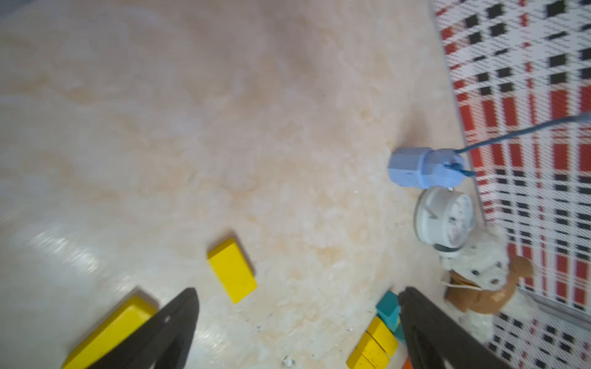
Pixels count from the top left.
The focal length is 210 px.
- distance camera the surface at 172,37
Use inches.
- approximately 7.3 inches
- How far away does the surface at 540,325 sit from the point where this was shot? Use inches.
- approximately 26.3 inches
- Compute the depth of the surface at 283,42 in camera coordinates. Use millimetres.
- approximately 237 millimetres
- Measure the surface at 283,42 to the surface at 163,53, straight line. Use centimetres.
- approximately 12.2 centimetres
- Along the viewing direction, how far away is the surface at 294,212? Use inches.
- approximately 10.6 inches
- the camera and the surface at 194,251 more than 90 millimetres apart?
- yes
